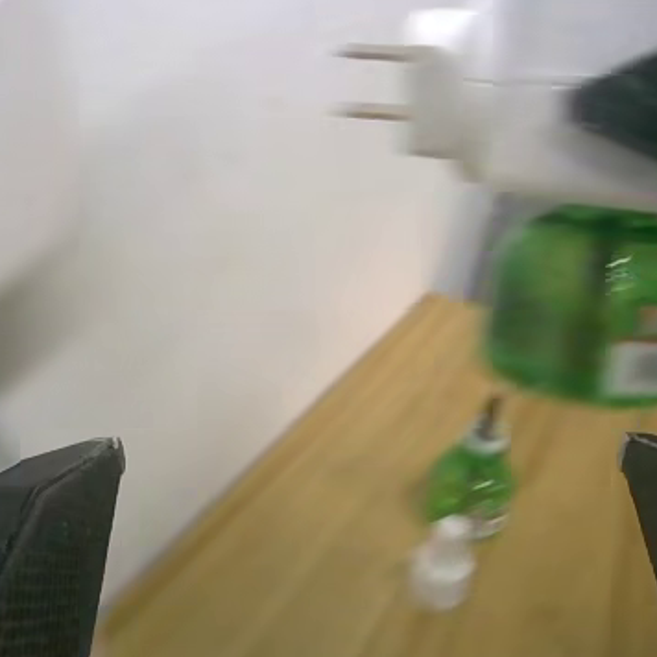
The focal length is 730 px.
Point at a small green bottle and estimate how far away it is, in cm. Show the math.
Pixel: (473, 482)
Opposite edges: (443, 455), (514, 475)
Apparent span = sqrt((514 - 443)^2 + (475 - 455)^2) = 74 px
Real span ≈ 4.0 cm
Distance from the camera = focal length * real span / apparent span = 730 * 4.0 / 74 = 39.5 cm
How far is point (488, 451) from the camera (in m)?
0.39
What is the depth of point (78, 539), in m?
0.08
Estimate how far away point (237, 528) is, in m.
0.39
